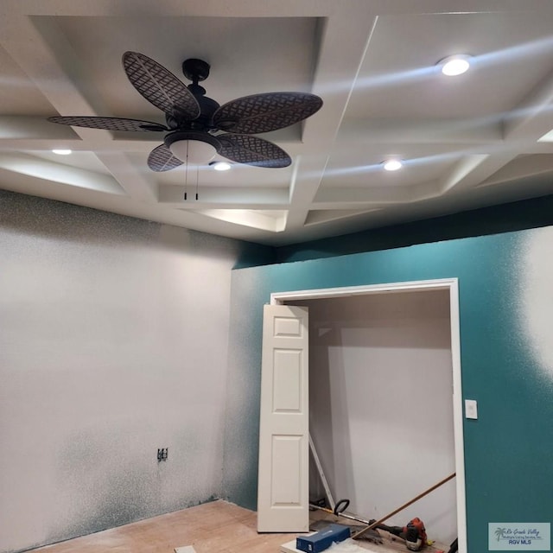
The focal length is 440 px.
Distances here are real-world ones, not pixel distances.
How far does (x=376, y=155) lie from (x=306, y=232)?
6.35ft

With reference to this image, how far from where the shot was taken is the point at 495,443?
2.73m

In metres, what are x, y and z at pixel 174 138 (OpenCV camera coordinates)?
(-0.44, -0.60, 1.90)

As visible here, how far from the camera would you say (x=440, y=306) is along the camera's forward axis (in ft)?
12.8

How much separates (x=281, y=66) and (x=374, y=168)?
141cm

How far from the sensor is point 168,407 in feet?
14.0

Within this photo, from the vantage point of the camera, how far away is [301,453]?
398 centimetres

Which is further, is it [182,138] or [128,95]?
[128,95]

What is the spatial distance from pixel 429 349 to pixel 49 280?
131 inches

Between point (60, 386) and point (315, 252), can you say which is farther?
point (315, 252)

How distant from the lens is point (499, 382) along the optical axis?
9.03ft

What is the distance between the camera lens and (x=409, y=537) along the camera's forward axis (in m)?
3.48

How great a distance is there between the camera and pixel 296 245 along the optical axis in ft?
17.1

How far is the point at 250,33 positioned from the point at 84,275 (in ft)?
9.05

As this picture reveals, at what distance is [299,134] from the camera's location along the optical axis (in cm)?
247

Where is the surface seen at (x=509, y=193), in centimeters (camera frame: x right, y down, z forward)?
(181, -64, 340)

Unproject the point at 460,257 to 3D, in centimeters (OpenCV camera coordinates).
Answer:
(127, -13, 302)

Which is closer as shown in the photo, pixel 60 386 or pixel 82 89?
pixel 82 89

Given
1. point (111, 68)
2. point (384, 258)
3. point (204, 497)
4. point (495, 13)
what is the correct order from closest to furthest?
point (495, 13) → point (111, 68) → point (384, 258) → point (204, 497)

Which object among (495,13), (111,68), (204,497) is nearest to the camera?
(495,13)

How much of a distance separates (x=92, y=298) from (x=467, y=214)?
132 inches

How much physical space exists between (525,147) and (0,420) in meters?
4.05

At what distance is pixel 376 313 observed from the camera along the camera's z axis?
4.36 metres
